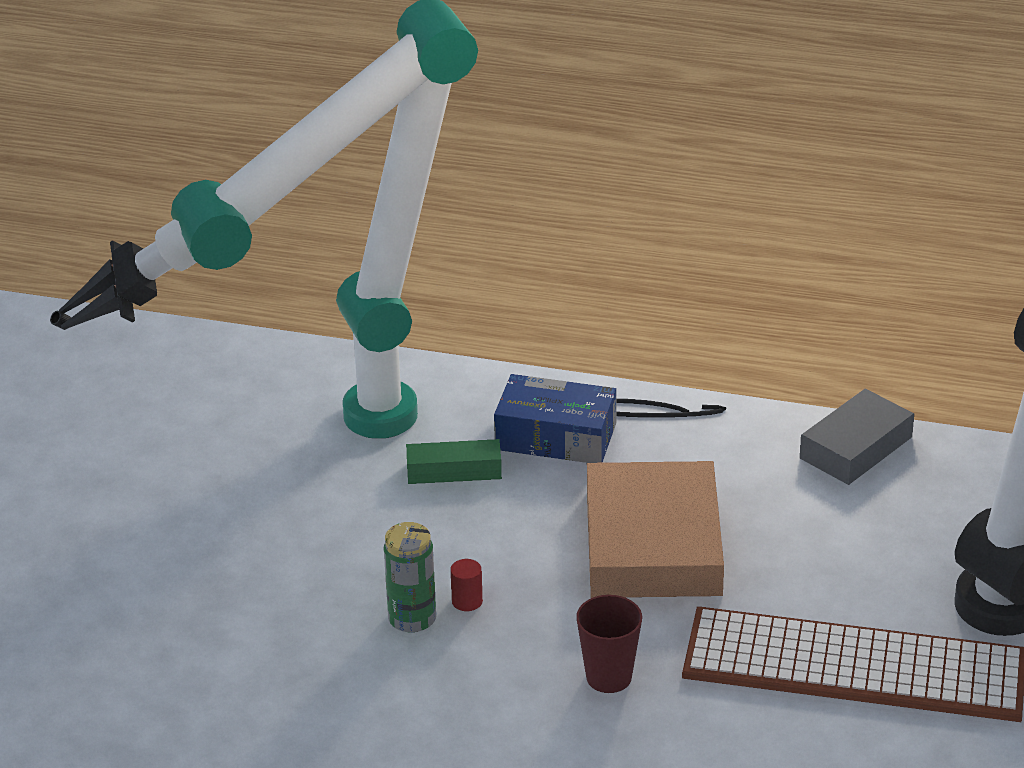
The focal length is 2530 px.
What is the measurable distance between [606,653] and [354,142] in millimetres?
2519

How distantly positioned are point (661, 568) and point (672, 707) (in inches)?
8.52

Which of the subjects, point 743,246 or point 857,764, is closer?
point 857,764

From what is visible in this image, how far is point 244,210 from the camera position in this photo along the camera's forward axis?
3290mm

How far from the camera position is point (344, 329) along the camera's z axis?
4.973 meters

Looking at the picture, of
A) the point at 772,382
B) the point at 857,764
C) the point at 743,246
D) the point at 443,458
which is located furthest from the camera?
the point at 743,246

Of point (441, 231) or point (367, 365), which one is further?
point (441, 231)

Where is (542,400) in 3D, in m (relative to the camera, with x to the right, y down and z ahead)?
(0.044, 0.024, 3.651)

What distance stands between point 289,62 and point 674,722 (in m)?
2.932

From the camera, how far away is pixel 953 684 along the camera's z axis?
3240 millimetres

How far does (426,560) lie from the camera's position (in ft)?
10.801

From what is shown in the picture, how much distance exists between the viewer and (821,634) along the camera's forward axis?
3319 millimetres

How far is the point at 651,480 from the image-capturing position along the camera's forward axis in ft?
11.542

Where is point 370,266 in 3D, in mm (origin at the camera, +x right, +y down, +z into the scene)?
(-199, -165, 3553)

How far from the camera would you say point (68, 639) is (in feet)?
11.038

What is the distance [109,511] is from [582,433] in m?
0.679

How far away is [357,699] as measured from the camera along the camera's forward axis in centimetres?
326.3
